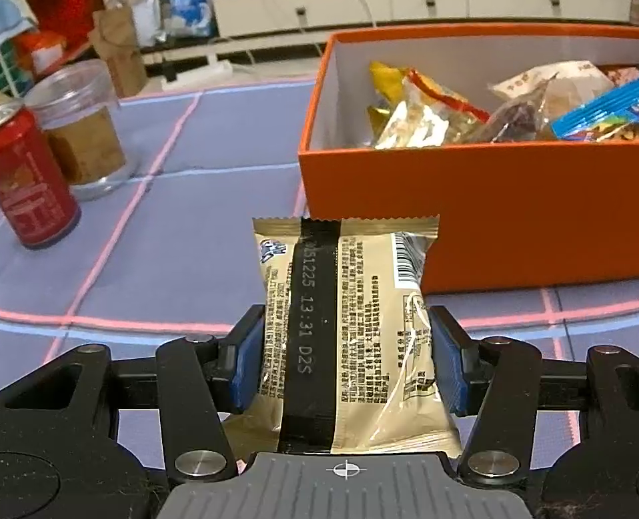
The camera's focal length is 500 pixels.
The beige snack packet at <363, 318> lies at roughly 14.3 cm from the camera.
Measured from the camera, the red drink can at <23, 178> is 33.9 cm away.
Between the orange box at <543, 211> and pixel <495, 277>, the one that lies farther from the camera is pixel <495, 277>.
